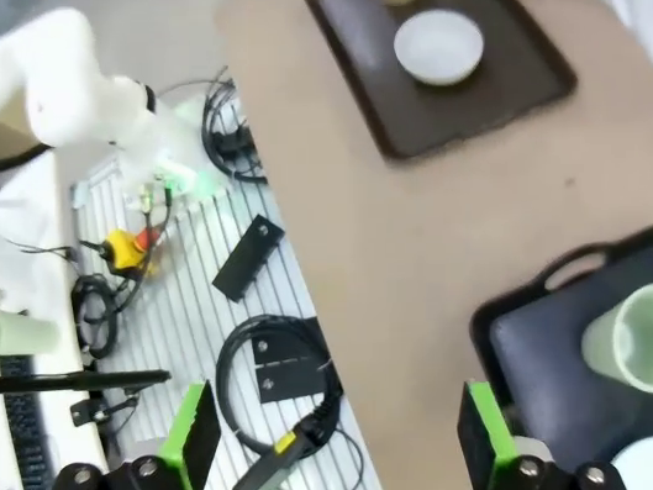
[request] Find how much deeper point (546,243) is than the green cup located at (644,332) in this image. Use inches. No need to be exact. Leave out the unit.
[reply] 4
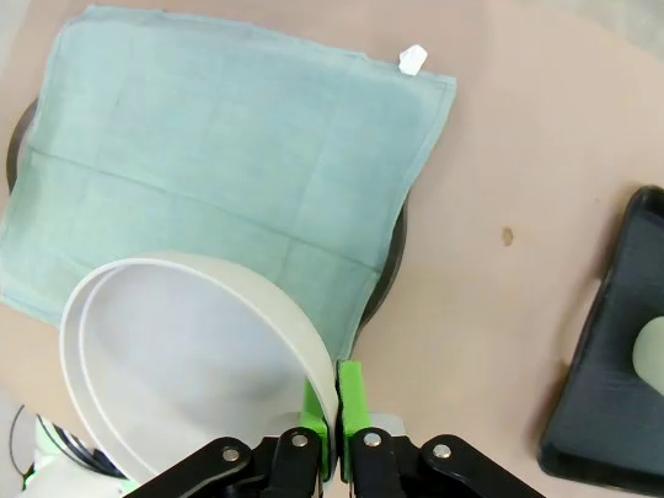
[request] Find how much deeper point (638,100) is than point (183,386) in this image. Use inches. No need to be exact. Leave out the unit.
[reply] 7
